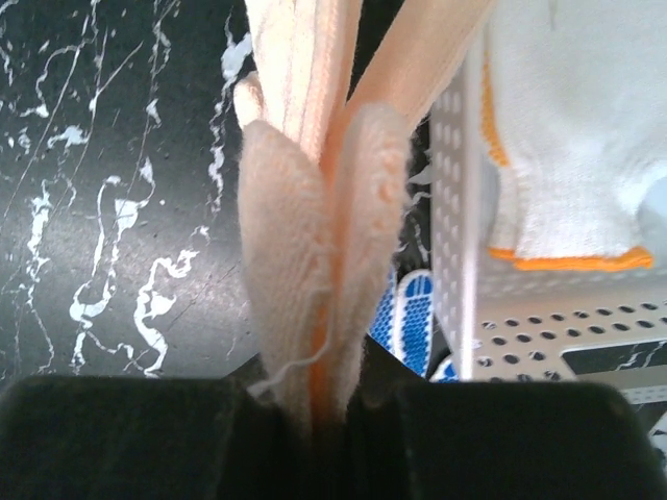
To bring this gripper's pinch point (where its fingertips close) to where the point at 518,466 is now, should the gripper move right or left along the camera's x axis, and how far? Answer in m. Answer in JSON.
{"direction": "right", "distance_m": 0.016}

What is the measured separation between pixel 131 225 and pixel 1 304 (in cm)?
10.5

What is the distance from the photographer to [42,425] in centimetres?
3.1

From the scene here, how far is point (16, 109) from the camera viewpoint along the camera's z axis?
0.700 ft

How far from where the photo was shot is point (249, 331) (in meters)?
0.274

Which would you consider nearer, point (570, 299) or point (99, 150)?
point (99, 150)

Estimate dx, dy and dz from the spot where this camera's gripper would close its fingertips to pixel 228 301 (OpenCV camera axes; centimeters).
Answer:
(-6.6, 1.1, 11.5)

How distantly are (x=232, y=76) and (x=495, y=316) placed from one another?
20.8 centimetres

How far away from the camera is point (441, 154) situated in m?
0.205

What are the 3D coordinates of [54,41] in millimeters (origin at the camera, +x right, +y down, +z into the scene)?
(-140, -107, 202)

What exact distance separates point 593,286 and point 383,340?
0.473 feet

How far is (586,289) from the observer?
0.879 ft

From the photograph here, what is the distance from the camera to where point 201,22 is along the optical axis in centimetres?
20.2

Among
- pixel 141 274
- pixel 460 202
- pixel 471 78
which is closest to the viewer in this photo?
pixel 471 78

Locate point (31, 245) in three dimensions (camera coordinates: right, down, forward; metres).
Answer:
(-0.181, -0.005, 0.242)

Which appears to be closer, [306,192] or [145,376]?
[306,192]

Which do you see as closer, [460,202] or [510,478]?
[510,478]

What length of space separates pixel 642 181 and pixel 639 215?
1.53 inches

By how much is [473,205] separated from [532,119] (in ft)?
0.286

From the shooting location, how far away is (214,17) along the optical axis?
0.202 m

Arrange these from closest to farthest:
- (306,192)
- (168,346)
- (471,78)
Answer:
(306,192) < (471,78) < (168,346)

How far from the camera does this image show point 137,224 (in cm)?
24.1

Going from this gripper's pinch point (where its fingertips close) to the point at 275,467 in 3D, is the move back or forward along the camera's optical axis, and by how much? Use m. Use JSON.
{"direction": "back", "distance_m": 0.099}

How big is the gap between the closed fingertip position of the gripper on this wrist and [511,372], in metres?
0.127

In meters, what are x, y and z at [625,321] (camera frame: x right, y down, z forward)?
(0.176, 0.040, 0.243)

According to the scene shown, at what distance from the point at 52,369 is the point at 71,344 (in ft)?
0.087

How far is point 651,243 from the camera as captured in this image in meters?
0.260
